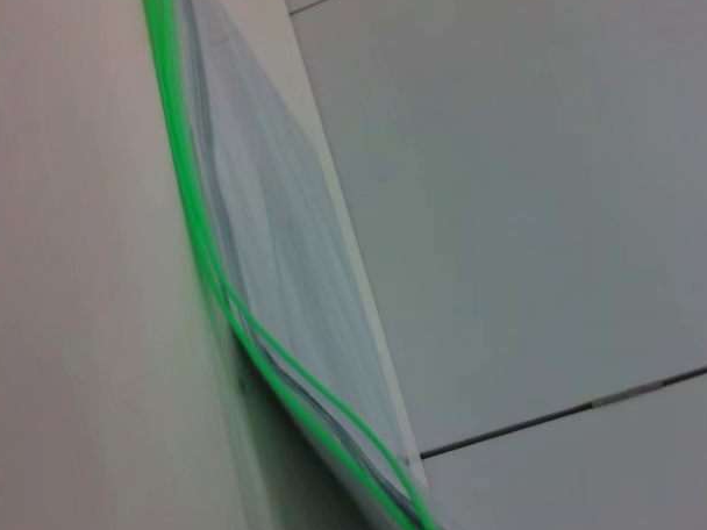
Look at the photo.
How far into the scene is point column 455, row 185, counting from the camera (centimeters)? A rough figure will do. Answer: 54 cm
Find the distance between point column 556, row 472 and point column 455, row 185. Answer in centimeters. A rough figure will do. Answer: 22 cm
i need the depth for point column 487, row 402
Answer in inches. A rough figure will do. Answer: 19 in
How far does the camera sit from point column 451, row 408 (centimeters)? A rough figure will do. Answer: 49 cm
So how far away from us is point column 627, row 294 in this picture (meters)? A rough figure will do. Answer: 0.48 m
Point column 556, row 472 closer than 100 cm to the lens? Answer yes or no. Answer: Yes
